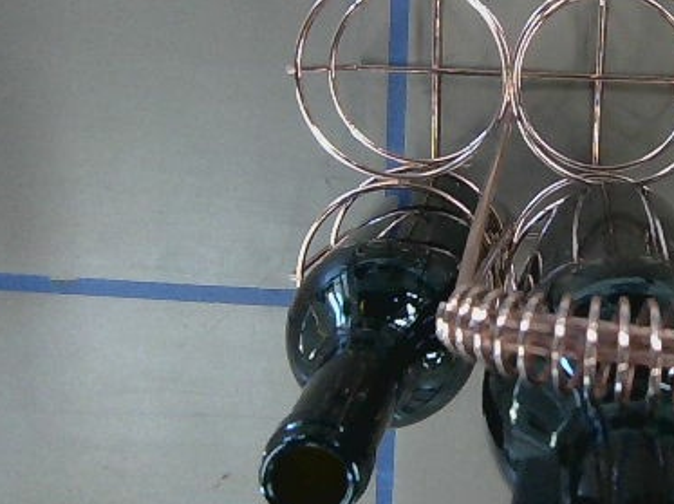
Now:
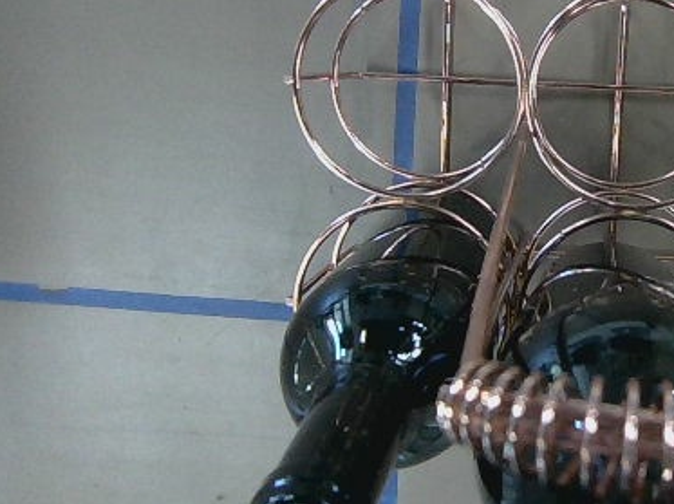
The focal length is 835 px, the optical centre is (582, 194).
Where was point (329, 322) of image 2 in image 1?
[330, 295]
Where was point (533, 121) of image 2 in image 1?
[518, 107]
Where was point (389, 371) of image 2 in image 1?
[386, 334]
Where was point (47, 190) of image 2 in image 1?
[57, 185]
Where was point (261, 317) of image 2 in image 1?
[262, 303]
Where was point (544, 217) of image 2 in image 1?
[529, 199]
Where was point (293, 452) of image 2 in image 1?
[301, 403]
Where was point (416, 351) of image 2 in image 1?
[410, 317]
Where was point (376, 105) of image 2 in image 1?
[370, 97]
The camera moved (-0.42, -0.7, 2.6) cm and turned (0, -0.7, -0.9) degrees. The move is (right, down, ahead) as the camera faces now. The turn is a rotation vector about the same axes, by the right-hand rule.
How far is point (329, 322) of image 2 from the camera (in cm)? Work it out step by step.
Match in image 1: (330, 295)
Lens distortion: small
With the camera's turn undone = (330, 295) rotated by (0, 0.7, 0.9) degrees = (340, 291)
Shift in y = 291 - 322 = -31 px
Pixels from centre = 291 - 194 = 97 px
Depth = (focal length × move down - pixels from centre × move ahead) / shift = (835 × (-0.7) - 97 × 2.6) / (-31) = (-584.5 - 252.2) / (-31) = -836.7 / (-31) = 27.0 cm
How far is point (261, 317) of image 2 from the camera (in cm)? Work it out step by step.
Match in image 1: (262, 303)
Lens distortion: small
With the camera's turn undone = (262, 303) rotated by (0, 0.7, 0.9) degrees = (272, 298)
Shift in y = 298 - 317 = -19 px
Pixels from centre = 298 - 194 = 104 px
Depth = (focal length × move down - pixels from centre × move ahead) / shift = (835 × (-0.7) - 104 × 2.6) / (-19) = (-584.5 - 270.4) / (-19) = -854.9 / (-19) = 45.0 cm
